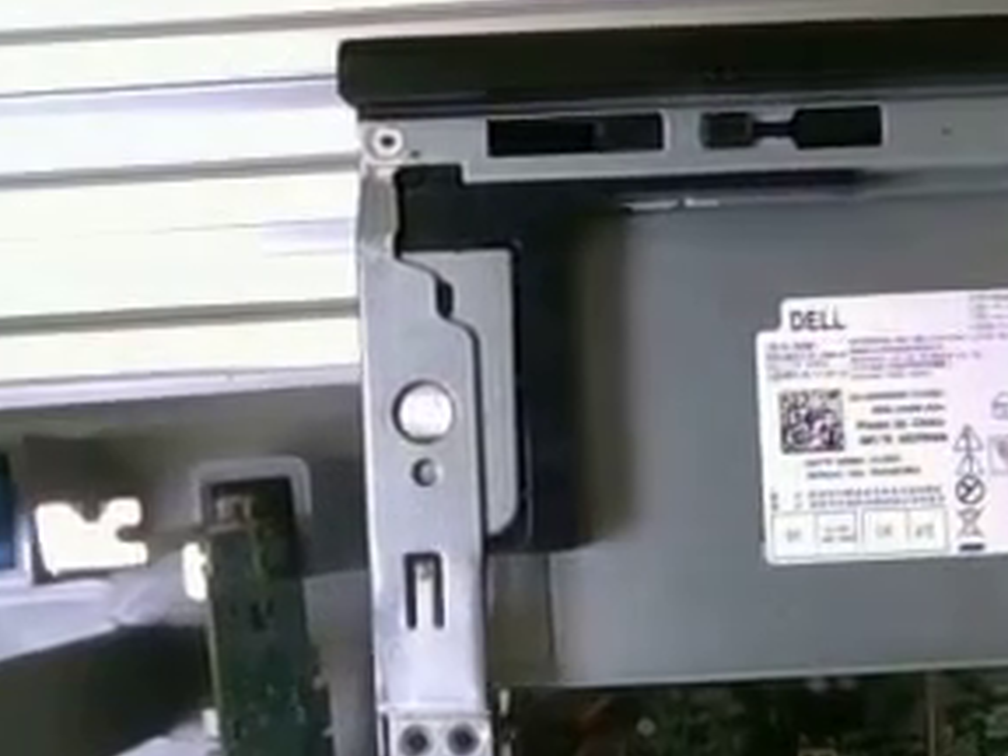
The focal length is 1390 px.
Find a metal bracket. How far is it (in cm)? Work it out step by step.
Position in the image: (418, 355)
Edge pixels: (371, 611), (483, 607)
Size in pixels = sqrt((483 - 371)^2 + (611 - 607)^2) = 112 px
Physical size ≈ 1.7 cm
Depth = focal length * physical size / size in pixels = 1390 * 1.7 / 112 = 21.1 cm
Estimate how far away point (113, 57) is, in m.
0.376
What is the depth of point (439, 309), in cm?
20.8
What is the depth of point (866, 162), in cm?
21.3
